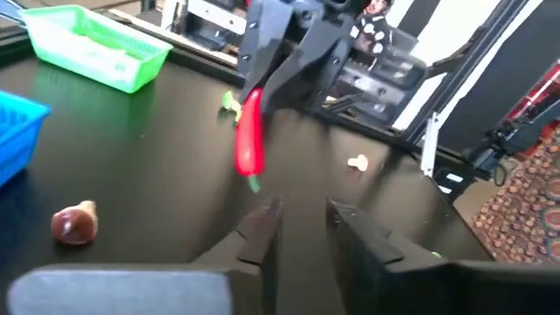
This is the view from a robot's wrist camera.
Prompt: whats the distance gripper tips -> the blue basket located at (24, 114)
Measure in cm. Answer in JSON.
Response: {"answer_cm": 25}

